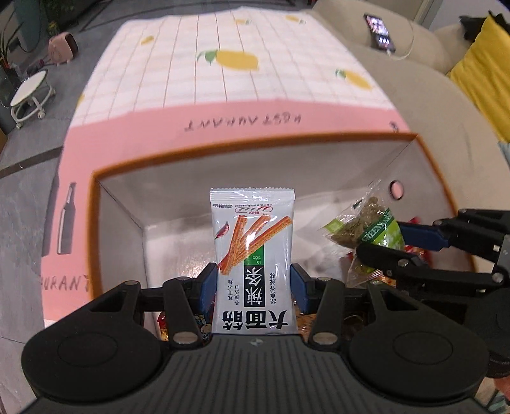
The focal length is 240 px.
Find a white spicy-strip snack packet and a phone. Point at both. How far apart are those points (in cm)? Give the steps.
White spicy-strip snack packet: at (252, 220), depth ≈ 14.7 cm
Phone: at (381, 40), depth ≈ 50.6 cm
Gap in the image plane ≈ 65.4 cm
Depth gap = 50.6 - 14.7 = 35.9 cm
Total distance = √(gap in the image plane² + depth gap²) = √(65.4² + 35.9²) = 74.6 cm
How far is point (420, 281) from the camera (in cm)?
9.7
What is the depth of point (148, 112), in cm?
30.4
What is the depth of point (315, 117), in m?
0.333
